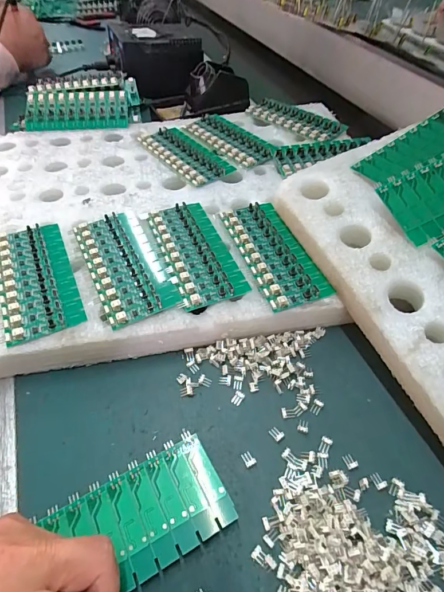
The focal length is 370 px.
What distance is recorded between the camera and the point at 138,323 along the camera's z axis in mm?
307

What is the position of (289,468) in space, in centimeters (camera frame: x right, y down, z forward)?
(4.8, 12.4, 26.5)

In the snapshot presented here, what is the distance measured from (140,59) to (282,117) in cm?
29.2

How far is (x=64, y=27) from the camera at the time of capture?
100.5 cm

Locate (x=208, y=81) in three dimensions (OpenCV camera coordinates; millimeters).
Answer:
(-21, -336, 575)

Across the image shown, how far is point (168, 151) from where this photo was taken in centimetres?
47.5

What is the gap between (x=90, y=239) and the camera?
1.199 feet

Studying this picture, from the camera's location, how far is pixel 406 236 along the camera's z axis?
1.024 feet

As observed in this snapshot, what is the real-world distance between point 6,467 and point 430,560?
29.2cm

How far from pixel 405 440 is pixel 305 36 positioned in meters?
0.697

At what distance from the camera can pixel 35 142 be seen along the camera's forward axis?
1.653ft

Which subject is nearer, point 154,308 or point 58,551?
point 58,551

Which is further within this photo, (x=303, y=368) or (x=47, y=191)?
(x=47, y=191)

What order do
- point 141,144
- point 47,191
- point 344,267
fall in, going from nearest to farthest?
point 344,267 → point 47,191 → point 141,144

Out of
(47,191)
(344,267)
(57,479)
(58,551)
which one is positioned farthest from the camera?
(47,191)

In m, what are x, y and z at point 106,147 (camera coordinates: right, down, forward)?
(-0.156, -0.201, 0.499)

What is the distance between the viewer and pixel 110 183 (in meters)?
0.444

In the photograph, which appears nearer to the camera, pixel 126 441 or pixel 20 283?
pixel 126 441

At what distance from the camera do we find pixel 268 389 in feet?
1.004

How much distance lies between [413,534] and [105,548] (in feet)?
0.623

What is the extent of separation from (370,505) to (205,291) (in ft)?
0.665

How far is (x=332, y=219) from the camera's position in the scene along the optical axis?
1.119 ft

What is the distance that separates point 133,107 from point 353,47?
38.8 centimetres
